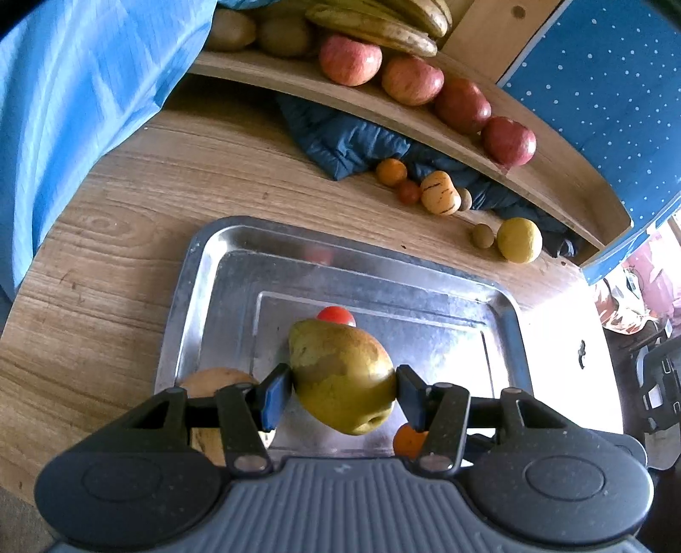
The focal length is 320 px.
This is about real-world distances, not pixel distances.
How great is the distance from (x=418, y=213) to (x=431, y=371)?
0.168 metres

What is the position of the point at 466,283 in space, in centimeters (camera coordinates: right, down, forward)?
(11.3, -1.2, 27.6)

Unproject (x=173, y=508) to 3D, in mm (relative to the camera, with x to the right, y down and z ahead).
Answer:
(-32, 40, 43)

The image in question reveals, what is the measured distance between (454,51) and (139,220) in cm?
38.6

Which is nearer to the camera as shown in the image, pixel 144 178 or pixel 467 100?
pixel 144 178

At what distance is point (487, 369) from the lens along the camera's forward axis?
253 mm

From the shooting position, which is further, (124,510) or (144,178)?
(144,178)

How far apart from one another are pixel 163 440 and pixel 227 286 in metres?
0.148

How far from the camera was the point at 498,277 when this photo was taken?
0.322 m

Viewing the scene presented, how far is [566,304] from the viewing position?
14.41 inches

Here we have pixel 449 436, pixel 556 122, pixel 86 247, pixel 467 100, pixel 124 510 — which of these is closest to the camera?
pixel 124 510

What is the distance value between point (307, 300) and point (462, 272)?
149 millimetres

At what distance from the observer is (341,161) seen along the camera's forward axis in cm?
29.0

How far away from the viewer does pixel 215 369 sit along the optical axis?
0.456 ft

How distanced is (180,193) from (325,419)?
0.203 metres

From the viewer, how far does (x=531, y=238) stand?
1.014ft

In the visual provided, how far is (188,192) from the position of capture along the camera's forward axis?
22.2 centimetres

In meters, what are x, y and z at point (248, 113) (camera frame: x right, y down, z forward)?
(-0.105, -0.202, 0.295)

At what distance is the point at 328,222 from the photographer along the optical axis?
0.261 meters

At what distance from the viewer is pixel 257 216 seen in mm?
236

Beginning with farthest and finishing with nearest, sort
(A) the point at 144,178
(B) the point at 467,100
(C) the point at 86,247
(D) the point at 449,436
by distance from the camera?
(B) the point at 467,100, (A) the point at 144,178, (C) the point at 86,247, (D) the point at 449,436

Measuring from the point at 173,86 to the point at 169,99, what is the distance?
0.192ft

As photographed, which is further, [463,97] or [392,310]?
[463,97]
